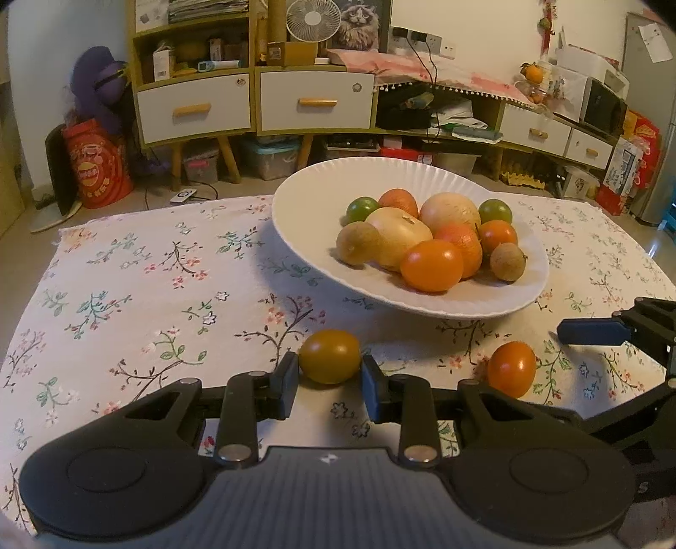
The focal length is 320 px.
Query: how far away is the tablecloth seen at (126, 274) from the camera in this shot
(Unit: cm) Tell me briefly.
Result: Roughly 20.9 centimetres from the viewpoint.
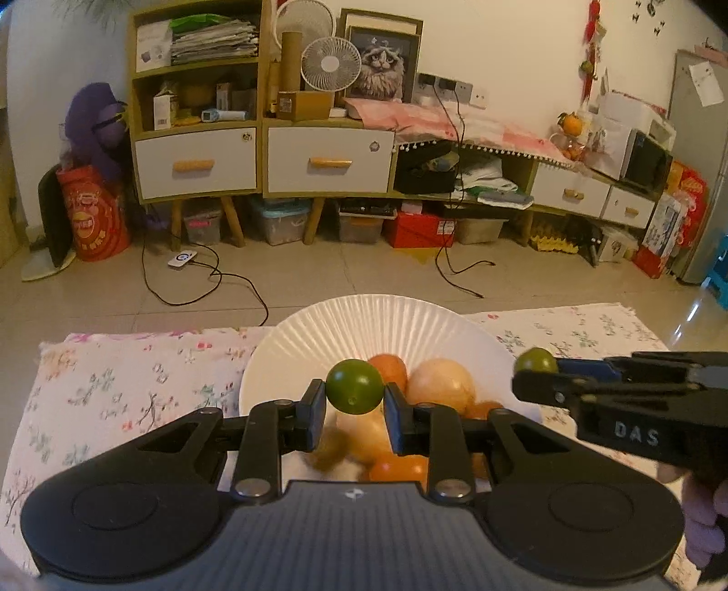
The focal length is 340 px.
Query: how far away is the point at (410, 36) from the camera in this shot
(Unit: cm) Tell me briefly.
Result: Roughly 86.8 centimetres from the viewpoint.
